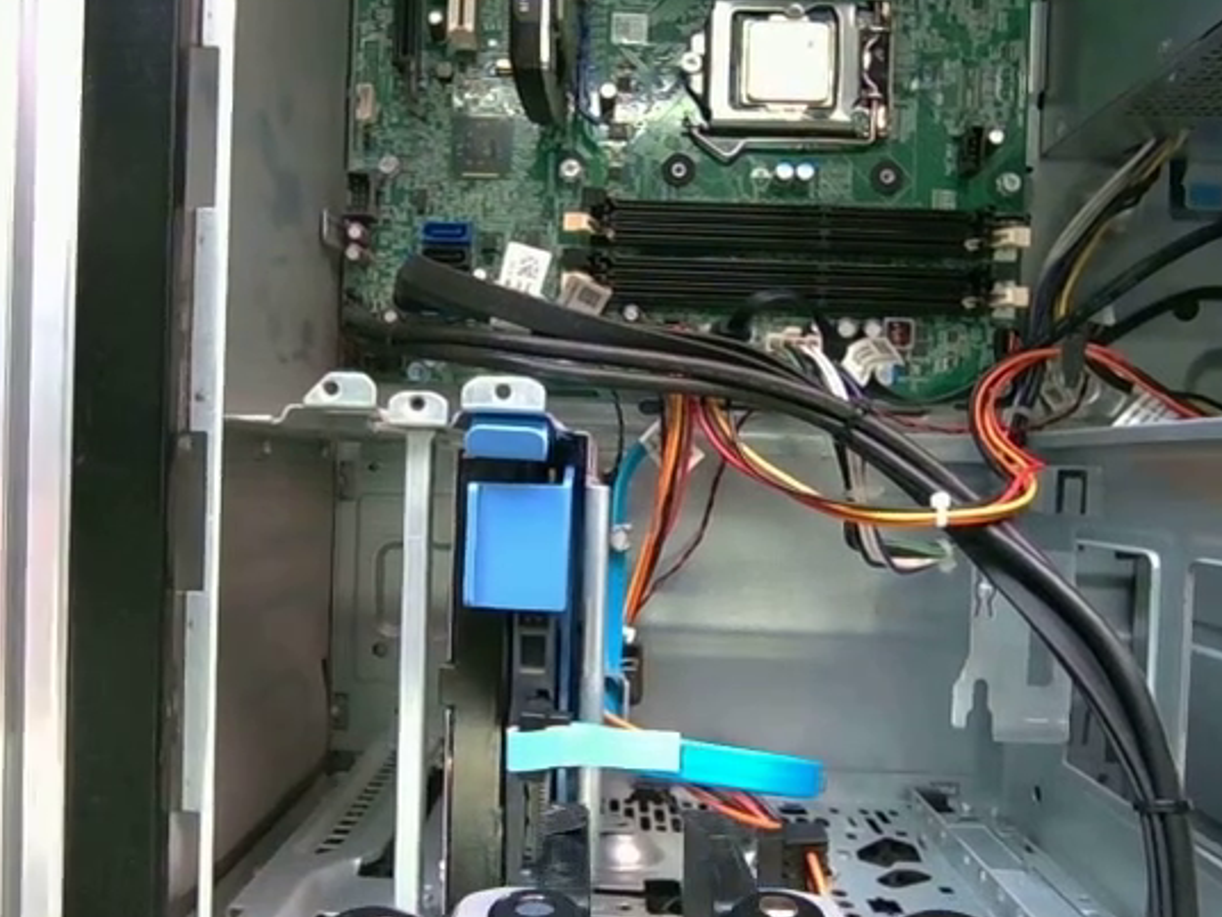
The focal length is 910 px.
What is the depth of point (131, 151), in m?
0.17
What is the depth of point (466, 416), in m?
0.19
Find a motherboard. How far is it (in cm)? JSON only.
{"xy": [655, 124], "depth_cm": 32.5}
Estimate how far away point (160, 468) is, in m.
0.17
